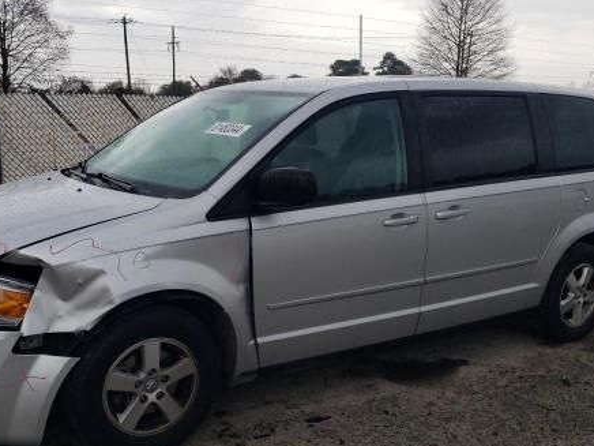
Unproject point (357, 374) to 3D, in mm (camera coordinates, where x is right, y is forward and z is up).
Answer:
(380, 4337, -950)

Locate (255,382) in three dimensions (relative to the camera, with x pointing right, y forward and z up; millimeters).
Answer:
(-252, 4159, -966)

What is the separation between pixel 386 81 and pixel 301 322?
4.96 feet

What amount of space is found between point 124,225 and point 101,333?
0.49m

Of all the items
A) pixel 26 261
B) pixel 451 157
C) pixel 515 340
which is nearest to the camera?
pixel 26 261

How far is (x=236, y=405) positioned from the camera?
12.6 feet

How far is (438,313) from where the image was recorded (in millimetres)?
4196

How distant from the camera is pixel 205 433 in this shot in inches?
137

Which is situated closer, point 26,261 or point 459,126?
point 26,261

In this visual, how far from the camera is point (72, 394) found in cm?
293

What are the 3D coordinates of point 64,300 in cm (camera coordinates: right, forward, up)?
(-98, 287, -33)

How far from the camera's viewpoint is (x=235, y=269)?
3340mm

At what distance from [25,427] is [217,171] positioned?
58.0 inches

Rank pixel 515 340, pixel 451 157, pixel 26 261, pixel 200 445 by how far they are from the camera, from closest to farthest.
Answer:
pixel 26 261 → pixel 200 445 → pixel 451 157 → pixel 515 340

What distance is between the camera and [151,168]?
3735mm

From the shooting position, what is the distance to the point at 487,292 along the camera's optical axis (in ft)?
14.5

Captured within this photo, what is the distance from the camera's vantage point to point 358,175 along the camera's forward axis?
3.81 meters

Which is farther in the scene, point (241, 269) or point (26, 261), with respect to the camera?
point (241, 269)

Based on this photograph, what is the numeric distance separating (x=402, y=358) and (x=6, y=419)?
264 centimetres

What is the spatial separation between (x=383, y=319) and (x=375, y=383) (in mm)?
499

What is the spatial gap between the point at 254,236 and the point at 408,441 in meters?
1.30

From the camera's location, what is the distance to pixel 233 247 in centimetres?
332

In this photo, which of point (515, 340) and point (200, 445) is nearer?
point (200, 445)
